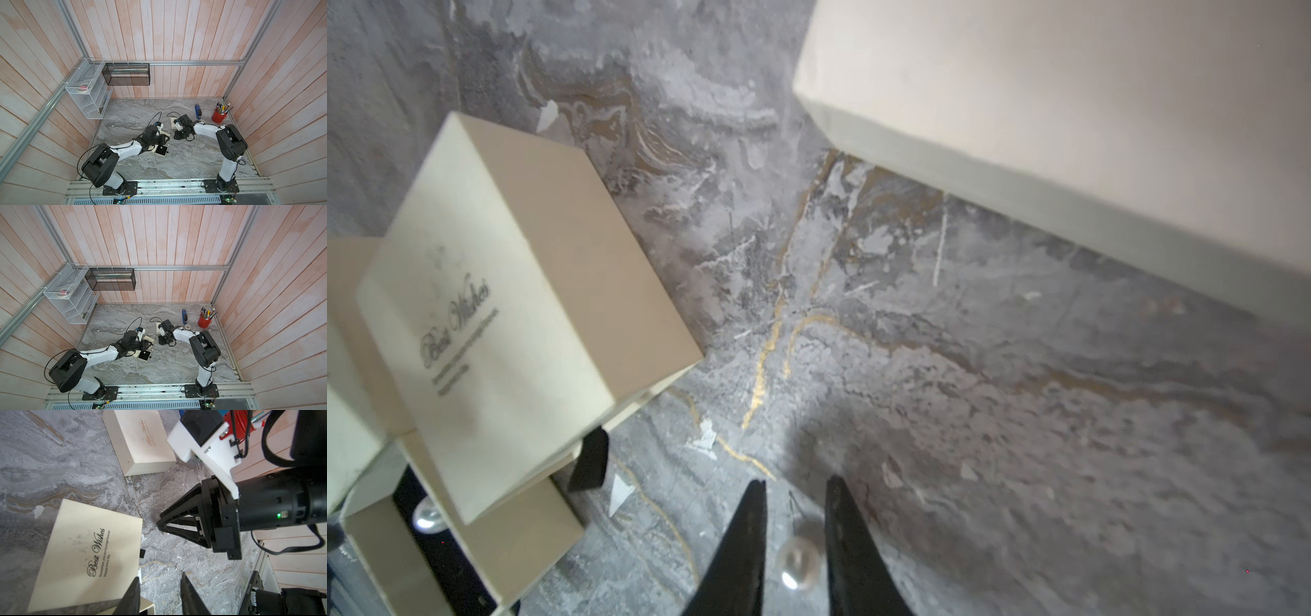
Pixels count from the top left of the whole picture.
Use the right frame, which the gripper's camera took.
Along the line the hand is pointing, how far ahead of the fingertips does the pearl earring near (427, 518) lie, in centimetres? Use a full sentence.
The pearl earring near (427, 518) lies ahead of the gripper tips, along the gripper axis, by 1.7 cm.

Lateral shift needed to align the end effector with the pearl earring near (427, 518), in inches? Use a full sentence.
For the fingers to line up with the pearl earring near (427, 518), the hand should shift 5.5 in left.

